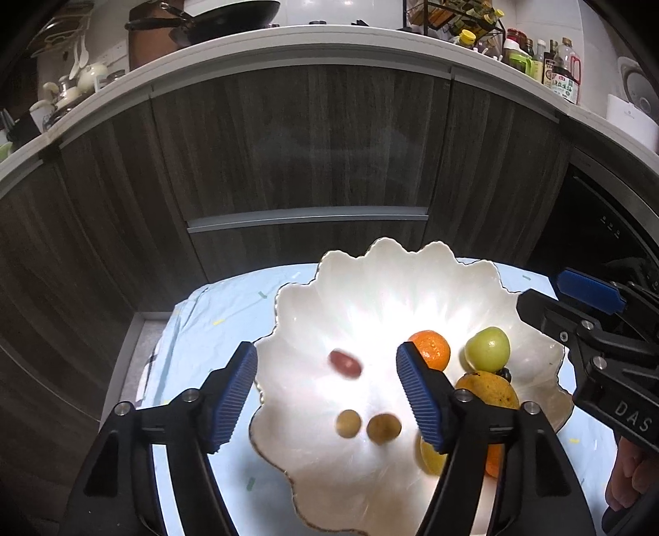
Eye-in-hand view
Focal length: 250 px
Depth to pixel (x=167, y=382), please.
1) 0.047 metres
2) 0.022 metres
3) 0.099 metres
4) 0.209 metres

4)

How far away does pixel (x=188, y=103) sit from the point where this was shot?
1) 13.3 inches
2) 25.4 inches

1)

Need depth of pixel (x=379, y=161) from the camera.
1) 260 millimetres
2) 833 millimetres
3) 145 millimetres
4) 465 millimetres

4)

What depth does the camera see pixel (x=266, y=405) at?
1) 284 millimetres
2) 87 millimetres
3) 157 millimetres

3)

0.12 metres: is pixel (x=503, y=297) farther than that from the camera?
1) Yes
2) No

1)

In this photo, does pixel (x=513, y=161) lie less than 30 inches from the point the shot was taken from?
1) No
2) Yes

2)

